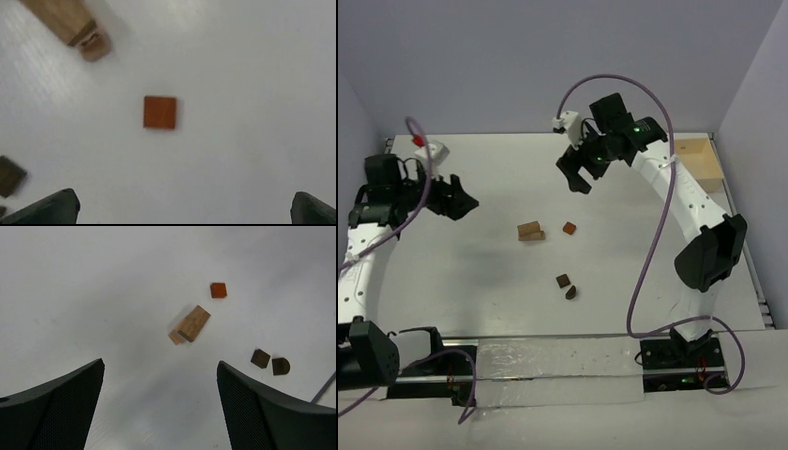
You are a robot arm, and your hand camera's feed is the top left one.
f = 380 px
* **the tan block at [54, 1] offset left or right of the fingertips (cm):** 10.5 left
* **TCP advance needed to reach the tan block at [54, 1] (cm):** 19.0
